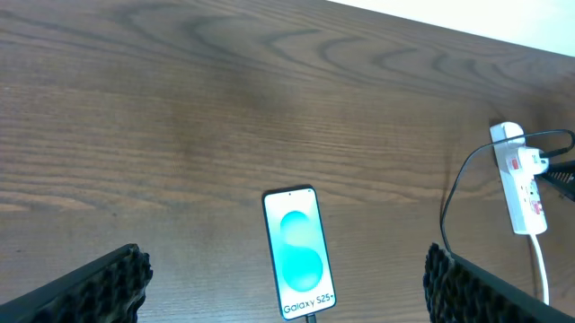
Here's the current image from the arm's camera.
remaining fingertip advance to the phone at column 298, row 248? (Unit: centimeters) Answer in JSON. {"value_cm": 22}
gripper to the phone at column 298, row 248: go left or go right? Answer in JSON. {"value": "right"}
